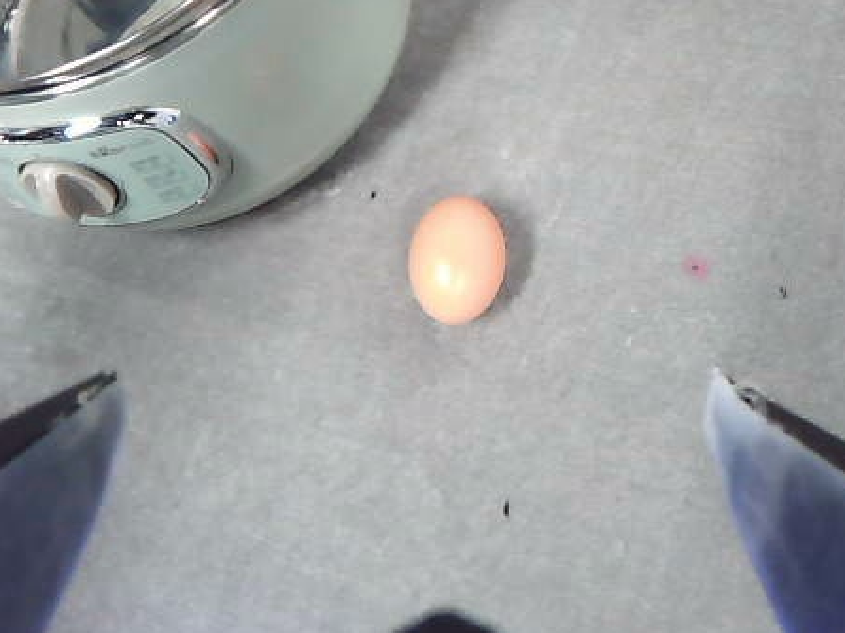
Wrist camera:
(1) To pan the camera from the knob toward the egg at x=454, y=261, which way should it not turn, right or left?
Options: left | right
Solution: left
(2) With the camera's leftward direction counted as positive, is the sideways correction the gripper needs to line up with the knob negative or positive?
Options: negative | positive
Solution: positive
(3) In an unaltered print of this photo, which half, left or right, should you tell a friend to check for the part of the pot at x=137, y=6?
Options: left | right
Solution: left
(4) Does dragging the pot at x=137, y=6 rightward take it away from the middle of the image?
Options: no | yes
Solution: no
